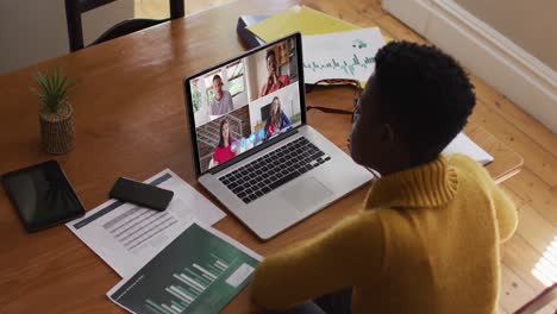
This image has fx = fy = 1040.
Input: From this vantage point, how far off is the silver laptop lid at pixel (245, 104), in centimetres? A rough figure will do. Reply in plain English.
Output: The silver laptop lid at pixel (245, 104) lies at roughly 237 centimetres from the camera.
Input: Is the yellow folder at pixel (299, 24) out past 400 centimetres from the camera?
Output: Nope
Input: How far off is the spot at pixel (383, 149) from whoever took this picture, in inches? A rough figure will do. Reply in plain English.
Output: The camera sees the spot at pixel (383, 149) at a depth of 81 inches.
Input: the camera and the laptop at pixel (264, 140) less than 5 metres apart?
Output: Yep
